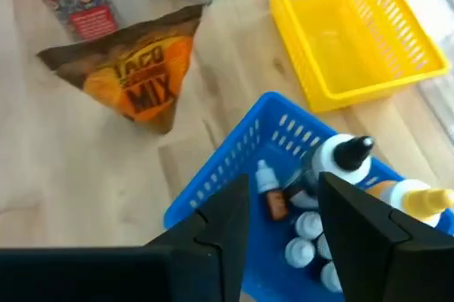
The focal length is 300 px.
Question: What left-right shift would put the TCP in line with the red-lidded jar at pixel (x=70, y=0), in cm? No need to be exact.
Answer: Left: 14cm

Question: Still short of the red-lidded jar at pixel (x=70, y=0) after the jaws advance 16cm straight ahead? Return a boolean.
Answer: False

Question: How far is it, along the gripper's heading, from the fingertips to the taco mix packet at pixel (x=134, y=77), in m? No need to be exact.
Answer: 0.09m

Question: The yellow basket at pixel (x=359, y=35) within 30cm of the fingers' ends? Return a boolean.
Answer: True

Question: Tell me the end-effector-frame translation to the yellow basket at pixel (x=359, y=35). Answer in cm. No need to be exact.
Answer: Right: 9cm, up: 5cm and forward: 22cm

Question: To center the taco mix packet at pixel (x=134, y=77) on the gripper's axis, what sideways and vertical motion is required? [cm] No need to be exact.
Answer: Left: 9cm and up: 3cm

